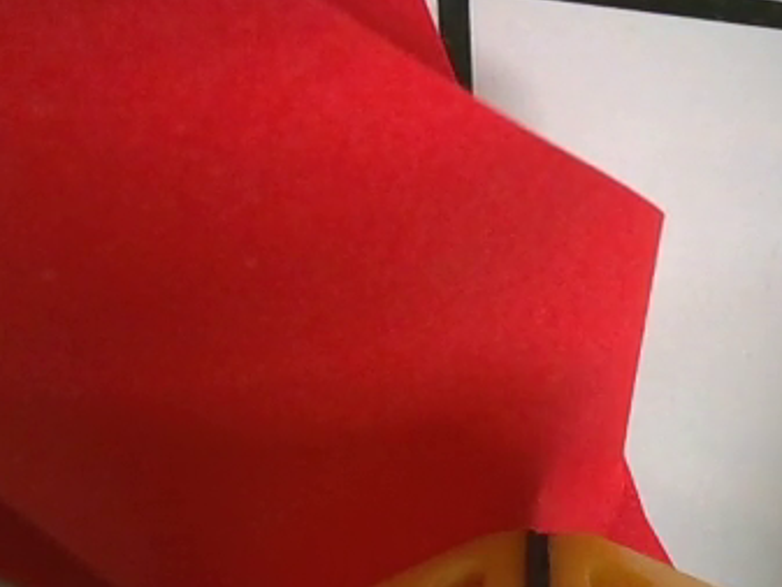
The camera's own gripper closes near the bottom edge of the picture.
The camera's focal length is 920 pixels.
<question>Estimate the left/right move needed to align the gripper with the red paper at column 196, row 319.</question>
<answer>left by 2.5 centimeters</answer>
